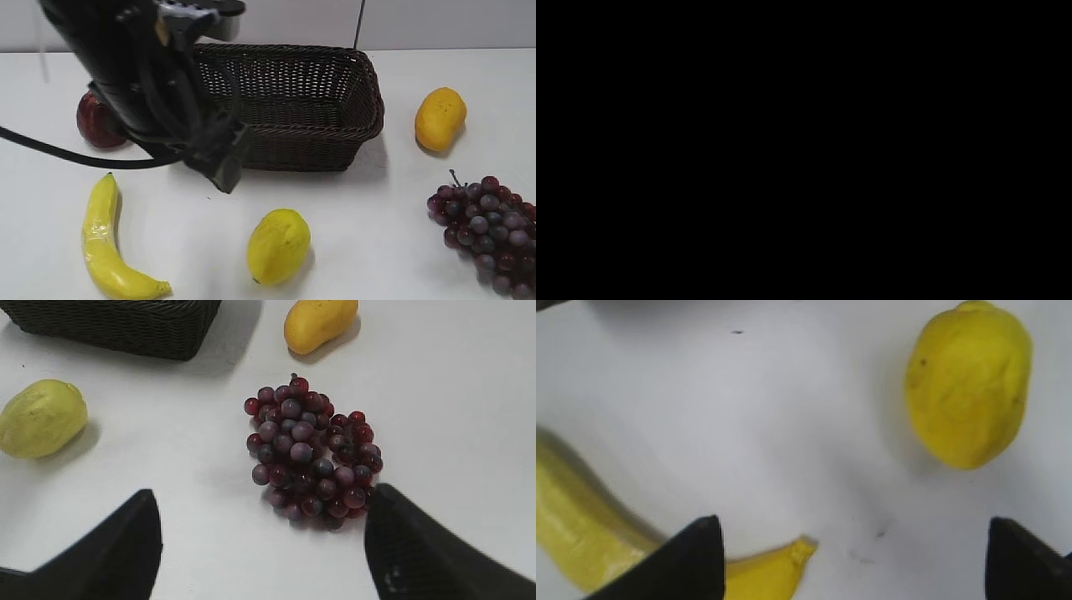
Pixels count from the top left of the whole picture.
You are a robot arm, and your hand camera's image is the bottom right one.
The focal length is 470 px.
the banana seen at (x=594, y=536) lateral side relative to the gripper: left
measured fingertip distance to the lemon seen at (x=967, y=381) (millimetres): 112
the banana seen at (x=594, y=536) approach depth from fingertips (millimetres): 100
